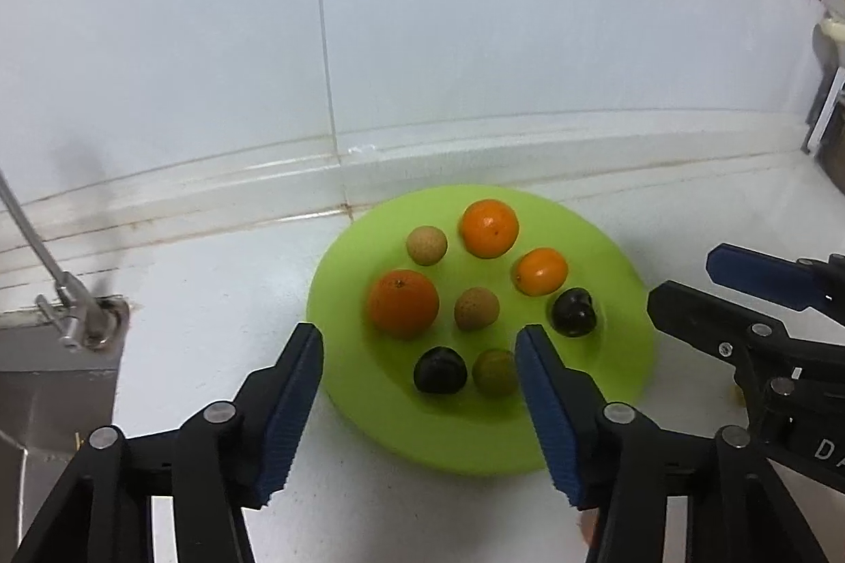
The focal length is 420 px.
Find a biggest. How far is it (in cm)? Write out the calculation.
Location: (401, 303)
Opposite edges: (367, 294), (437, 314)
Span in the image = sqrt((437 - 367)^2 + (314 - 294)^2) = 73 px
Real span: about 4.2 cm
Distance from the camera = focal length * real span / span in the image = 420 * 4.2 / 73 = 24.2 cm
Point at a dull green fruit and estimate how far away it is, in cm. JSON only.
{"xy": [493, 371], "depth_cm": 20.9}
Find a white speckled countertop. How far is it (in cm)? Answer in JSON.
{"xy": [205, 343], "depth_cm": 24.5}
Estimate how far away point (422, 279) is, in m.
0.245
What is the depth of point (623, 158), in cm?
38.2
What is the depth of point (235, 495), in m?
0.060
